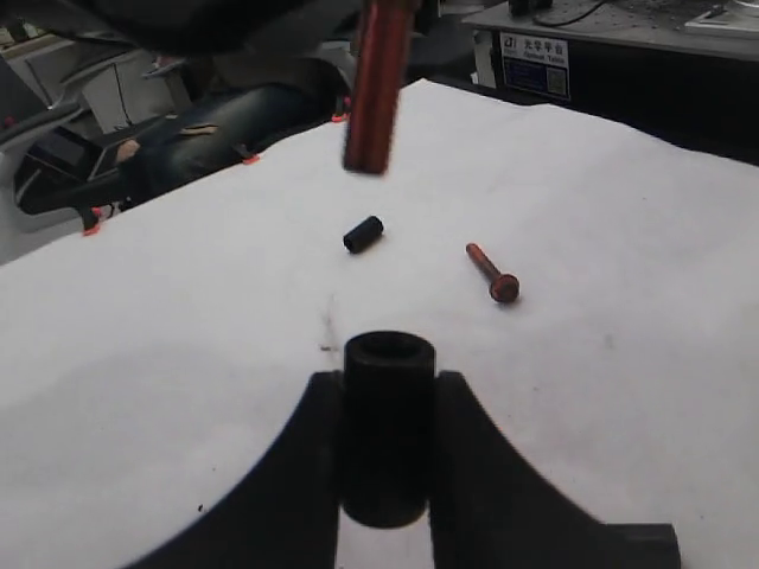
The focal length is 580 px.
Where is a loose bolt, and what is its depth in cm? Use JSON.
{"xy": [492, 270], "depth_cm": 40.3}
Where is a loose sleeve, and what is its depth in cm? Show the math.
Position in the image: (364, 232)
Edge pixels: (346, 249), (381, 222)
Span in the image = sqrt((381 - 346)^2 + (249 - 222)^2) = 44 px
Actual span ≈ 3.7 cm
Distance from the camera = focal length * actual span / span in the image = 580 * 3.7 / 44 = 48.8 cm
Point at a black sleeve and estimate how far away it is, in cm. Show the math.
Position in the image: (388, 442)
Edge pixels: (379, 527), (392, 331)
Span in the image = sqrt((392 - 379)^2 + (527 - 331)^2) = 196 px
Actual span ≈ 3.6 cm
Distance from the camera = focal length * actual span / span in the image = 580 * 3.6 / 196 = 10.7 cm
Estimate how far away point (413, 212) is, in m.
0.517
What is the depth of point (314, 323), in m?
0.419
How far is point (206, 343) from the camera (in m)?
0.428
